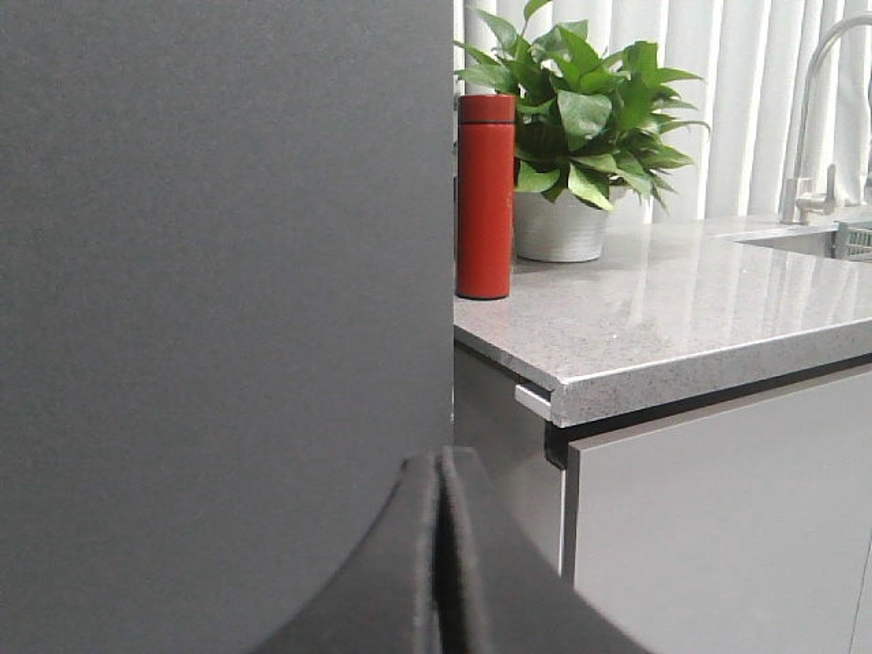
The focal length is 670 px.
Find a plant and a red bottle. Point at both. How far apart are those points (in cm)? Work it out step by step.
Plant: at (579, 123), depth ≈ 85.1 cm
Red bottle: at (484, 195), depth ≈ 74.9 cm
Gap in the image plane ≈ 16.8 cm
Depth gap = 85.1 - 74.9 = 10.2 cm
Straight-line distance = sqrt(gap in the image plane^2 + depth gap^2) = sqrt(16.8^2 + 10.2^2) = 19.7 cm
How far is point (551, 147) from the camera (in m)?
0.944
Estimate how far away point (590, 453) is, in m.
0.588
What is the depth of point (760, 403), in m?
0.682
